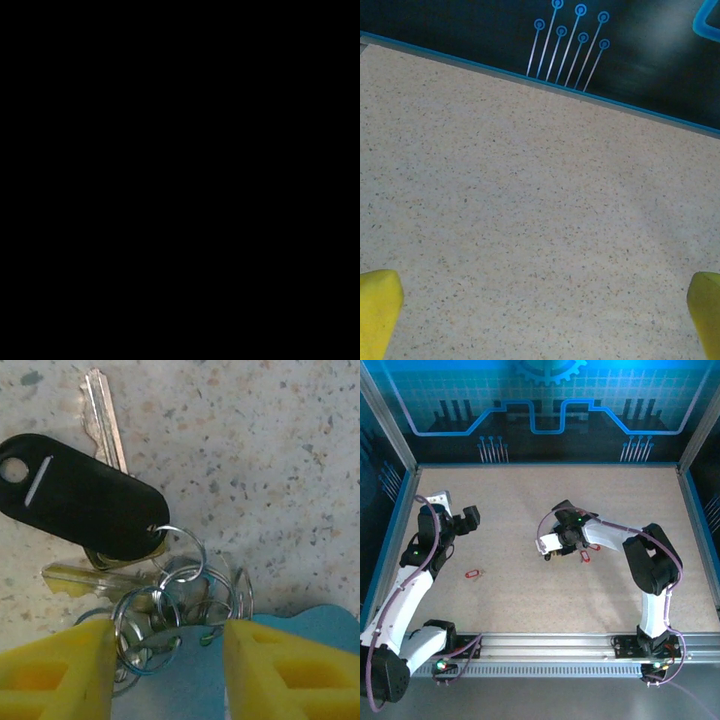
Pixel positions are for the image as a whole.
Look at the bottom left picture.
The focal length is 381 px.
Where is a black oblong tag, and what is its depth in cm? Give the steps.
Position in the image: (76, 497)
Endpoints: (58, 537), (96, 460)
Span in the image = √((96 − 58)² + (537 − 460)²) = 86 px
Real span ≈ 2.2 cm
Distance = focal length × real span ÷ span in the image = 381 × 2.2 ÷ 86 = 9.7 cm
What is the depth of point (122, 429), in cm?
10.0
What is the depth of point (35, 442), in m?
0.091
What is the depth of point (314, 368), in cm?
11.9
